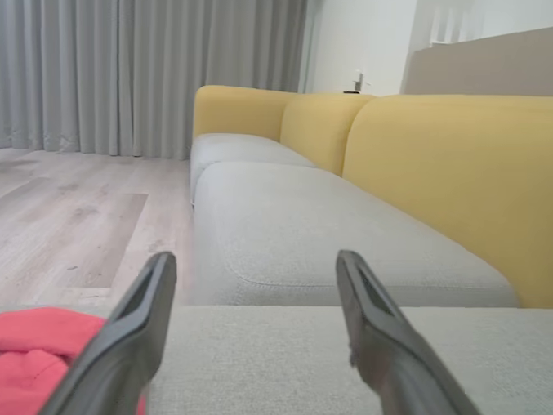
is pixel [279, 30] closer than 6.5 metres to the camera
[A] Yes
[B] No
A
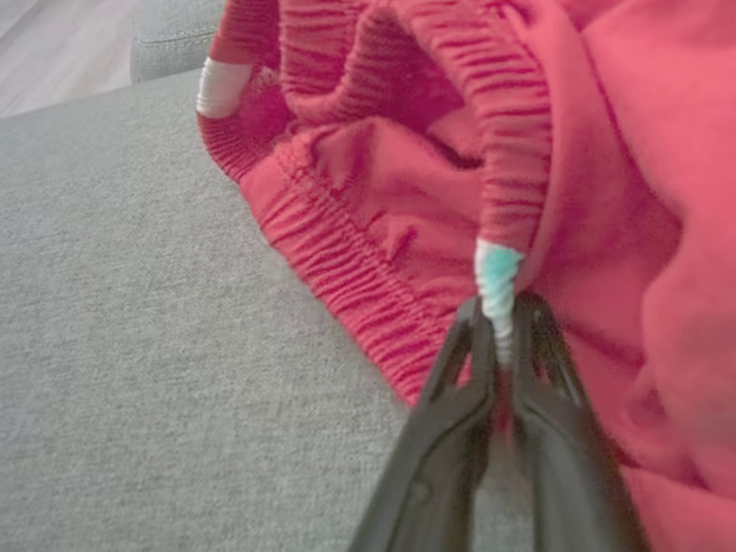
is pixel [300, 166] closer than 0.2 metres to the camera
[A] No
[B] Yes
B
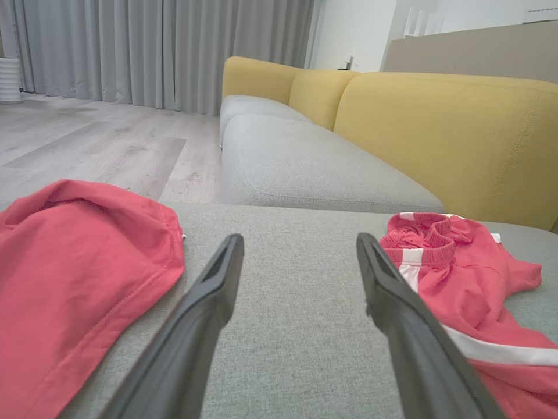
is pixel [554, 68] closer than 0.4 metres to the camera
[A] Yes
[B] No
B
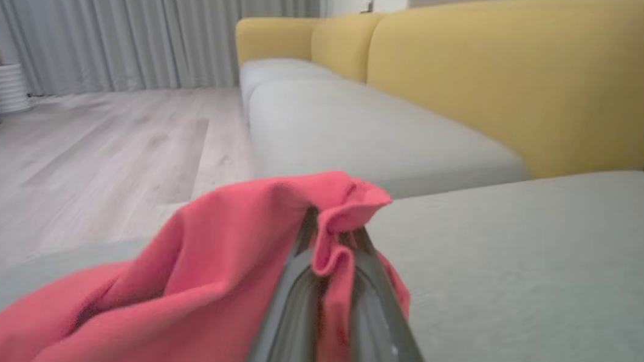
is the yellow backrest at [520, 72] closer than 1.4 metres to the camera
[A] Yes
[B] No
A
